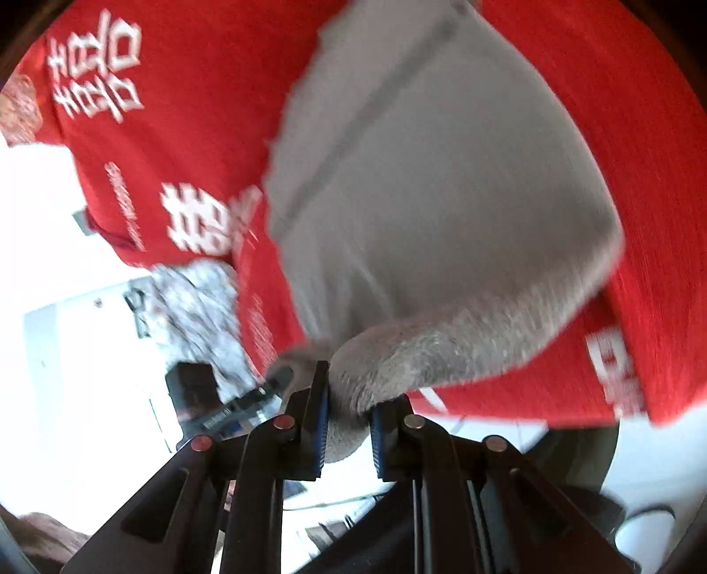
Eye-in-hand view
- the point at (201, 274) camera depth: 34.9 in
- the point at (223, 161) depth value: 17.8 in
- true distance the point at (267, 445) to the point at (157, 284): 45.4 in
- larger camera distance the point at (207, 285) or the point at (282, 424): The point at (207, 285)
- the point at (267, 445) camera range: 2.7 in
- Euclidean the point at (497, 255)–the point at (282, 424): 5.1 in
